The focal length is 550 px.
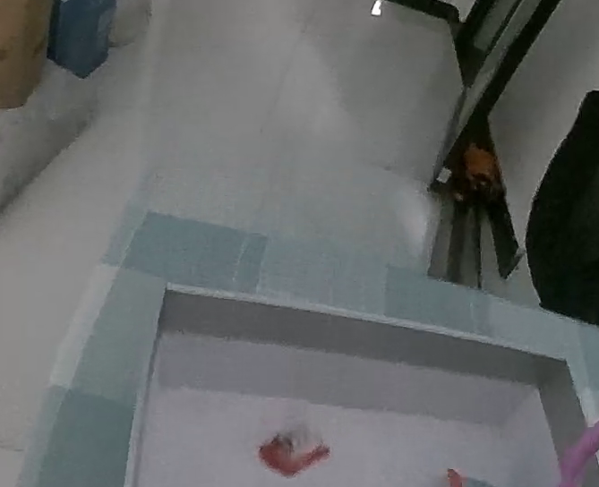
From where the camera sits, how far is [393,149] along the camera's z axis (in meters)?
1.26

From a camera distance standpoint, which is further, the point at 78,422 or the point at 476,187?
the point at 476,187

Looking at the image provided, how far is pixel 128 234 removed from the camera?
0.29 m

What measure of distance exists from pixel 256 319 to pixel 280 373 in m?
0.04

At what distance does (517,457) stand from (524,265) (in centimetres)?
75.0

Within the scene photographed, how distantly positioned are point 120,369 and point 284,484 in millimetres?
89

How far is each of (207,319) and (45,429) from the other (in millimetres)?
85

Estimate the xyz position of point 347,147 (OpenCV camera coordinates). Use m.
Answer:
(0.099, -0.215, 1.222)

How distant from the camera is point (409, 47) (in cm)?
183.1

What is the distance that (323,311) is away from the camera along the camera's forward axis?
206mm

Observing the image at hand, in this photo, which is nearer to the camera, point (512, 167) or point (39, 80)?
point (39, 80)

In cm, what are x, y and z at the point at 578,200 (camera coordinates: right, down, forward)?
(28.4, -5.7, 52.5)

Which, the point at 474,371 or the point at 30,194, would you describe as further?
the point at 30,194

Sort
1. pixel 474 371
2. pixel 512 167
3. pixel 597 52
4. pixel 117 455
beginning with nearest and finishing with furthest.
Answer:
pixel 117 455, pixel 474 371, pixel 597 52, pixel 512 167

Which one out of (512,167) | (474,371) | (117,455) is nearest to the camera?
(117,455)

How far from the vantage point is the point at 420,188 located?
3.841 feet

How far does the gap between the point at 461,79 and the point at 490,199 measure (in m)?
0.80

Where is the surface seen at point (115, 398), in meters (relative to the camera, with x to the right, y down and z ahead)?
(-0.082, 0.061, 0.223)

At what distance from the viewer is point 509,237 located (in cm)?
100.9

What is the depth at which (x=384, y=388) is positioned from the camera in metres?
0.23

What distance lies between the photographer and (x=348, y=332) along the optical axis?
21.3 cm

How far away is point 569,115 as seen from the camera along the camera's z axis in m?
0.93

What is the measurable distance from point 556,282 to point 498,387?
1.255 ft
